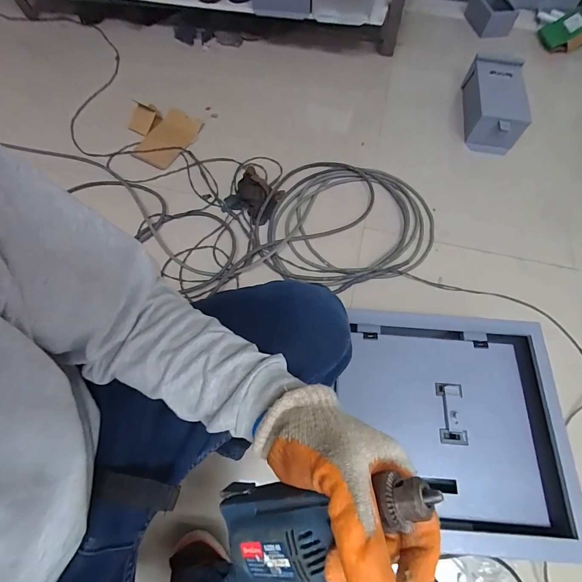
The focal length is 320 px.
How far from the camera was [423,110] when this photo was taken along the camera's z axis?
1096mm

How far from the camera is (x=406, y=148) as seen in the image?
120.5cm

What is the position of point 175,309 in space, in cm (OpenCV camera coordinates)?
(-11.4, 1.8, 32.5)

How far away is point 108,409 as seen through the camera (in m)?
0.364

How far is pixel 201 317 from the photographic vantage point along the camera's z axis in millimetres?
329

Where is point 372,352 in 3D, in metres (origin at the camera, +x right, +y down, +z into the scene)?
(0.172, 0.128, 0.678)

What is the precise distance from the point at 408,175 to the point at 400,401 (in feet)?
3.003

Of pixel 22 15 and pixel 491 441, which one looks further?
pixel 22 15

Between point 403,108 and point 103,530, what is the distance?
4.230 ft

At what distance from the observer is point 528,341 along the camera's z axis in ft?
2.142

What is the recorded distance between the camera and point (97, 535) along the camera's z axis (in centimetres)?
30.2

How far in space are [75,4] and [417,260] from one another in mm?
1562

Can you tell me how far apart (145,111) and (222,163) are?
12.29 inches

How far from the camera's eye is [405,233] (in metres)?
0.935

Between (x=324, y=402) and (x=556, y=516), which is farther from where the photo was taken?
(x=556, y=516)

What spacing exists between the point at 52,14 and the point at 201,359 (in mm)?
1717

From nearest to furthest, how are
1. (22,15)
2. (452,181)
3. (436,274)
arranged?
(436,274)
(452,181)
(22,15)

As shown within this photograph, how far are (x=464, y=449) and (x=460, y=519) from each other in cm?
11.4

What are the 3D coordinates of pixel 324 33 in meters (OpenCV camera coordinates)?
(0.131, -1.007, 1.268)

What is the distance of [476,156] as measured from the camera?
113.6 cm

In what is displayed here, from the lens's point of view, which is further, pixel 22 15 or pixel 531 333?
pixel 22 15

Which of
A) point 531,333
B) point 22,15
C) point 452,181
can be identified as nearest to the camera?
point 531,333

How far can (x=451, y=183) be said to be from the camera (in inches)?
46.39
